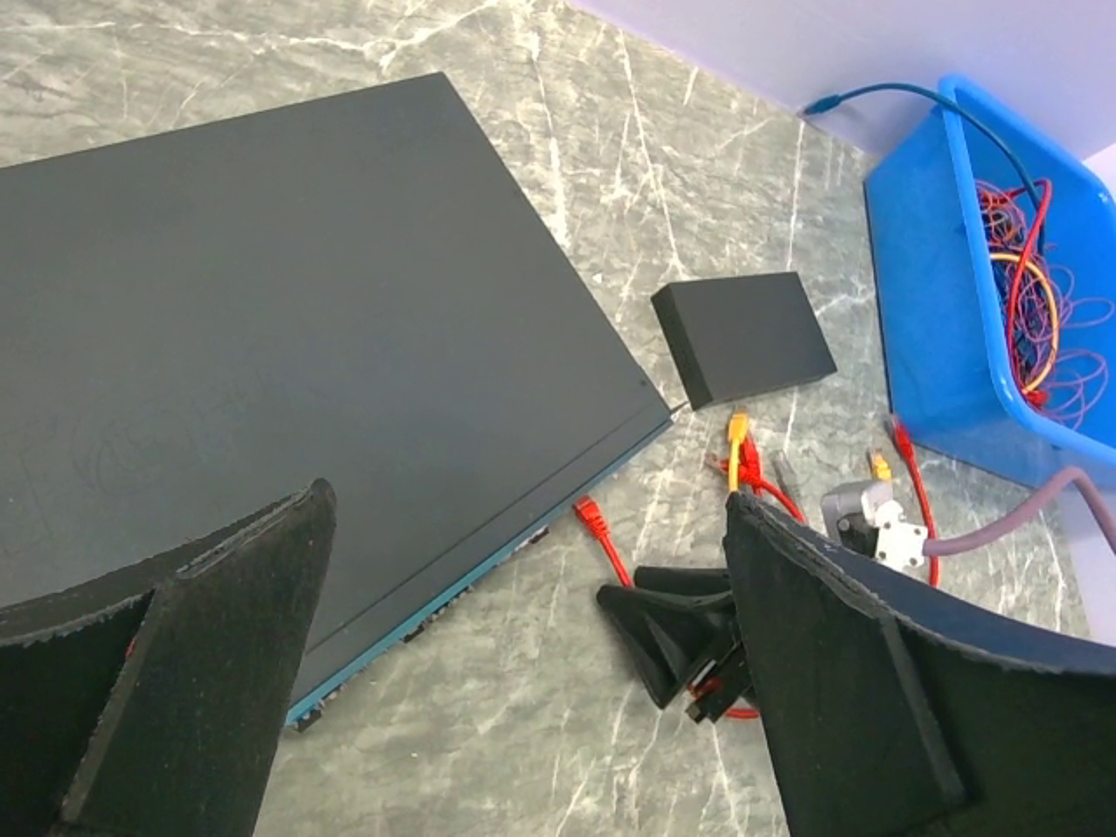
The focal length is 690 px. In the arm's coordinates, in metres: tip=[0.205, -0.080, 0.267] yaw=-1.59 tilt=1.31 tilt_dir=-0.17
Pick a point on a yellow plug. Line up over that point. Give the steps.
Yellow plug: at (738, 426)
Spot straight below the gripper: (324, 607)
Gap right in the image: about 0.298 m
Gap up in the image: about 0.163 m
Image right, in the arm's axes = (cos(yaw), sin(yaw)) = (cos(-1.59), sin(-1.59)) = (-0.019, -1.000)
Image up, in the arm's axes = (-sin(yaw), cos(yaw)) = (1.000, -0.019)
Move = gap right * image right + gap up * image up = 0.298 * (-0.019, -1.000) + 0.163 * (1.000, -0.019) = (0.157, -0.301) m
Target = tip + move = (0.205, -0.080) + (0.157, -0.301) = (0.362, -0.381) m
Distance to move = sqrt(0.157^2 + (-0.301)^2) = 0.339 m
Lined up already (within 0.02 m)? 0.339 >= 0.02, so no
